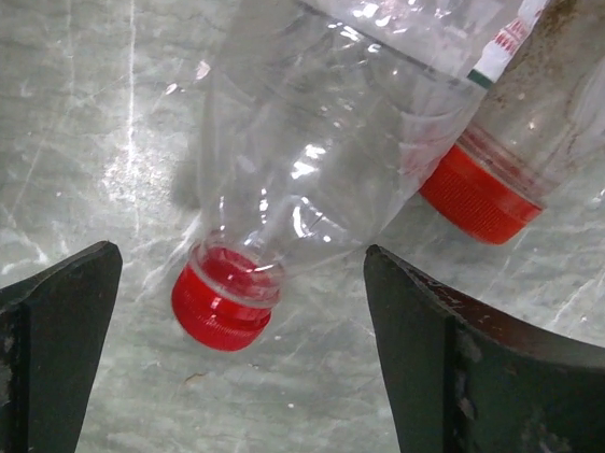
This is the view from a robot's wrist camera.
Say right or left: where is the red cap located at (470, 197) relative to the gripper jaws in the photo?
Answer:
right
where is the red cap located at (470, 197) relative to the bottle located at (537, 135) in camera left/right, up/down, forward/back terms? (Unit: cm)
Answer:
left by 1.6 cm / down by 1.7 cm / forward by 0.4 cm
